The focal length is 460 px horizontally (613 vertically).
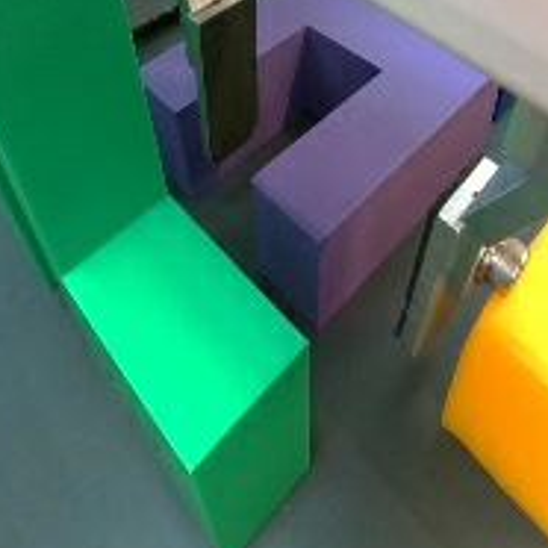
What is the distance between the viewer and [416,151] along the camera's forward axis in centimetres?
14.7

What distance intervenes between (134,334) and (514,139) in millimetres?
86

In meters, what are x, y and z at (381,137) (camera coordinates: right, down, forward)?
(0.035, -0.033, 0.150)

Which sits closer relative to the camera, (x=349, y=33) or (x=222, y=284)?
(x=222, y=284)

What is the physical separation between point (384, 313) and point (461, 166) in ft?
0.20

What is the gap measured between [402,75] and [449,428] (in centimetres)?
9.6

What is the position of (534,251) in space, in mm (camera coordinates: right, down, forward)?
(64, -4, 111)

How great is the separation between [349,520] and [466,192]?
0.228ft

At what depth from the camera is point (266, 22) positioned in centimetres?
19.5

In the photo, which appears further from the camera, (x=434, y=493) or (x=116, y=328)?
(x=434, y=493)

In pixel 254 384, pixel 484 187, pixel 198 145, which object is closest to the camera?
pixel 254 384

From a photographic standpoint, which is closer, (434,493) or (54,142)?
(54,142)

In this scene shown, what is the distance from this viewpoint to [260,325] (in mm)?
95

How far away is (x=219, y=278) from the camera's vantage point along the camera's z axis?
103 mm

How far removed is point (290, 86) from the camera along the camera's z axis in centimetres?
20.0

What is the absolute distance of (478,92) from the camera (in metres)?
0.16

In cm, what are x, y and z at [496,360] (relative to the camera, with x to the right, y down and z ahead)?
(5.1, 1.5, 10.3)

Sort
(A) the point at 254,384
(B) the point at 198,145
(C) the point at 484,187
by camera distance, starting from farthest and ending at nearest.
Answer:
(B) the point at 198,145 → (C) the point at 484,187 → (A) the point at 254,384

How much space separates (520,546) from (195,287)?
0.308 feet

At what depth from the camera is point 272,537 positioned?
0.383 ft

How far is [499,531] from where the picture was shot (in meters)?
0.11

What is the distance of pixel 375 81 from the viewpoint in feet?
0.55
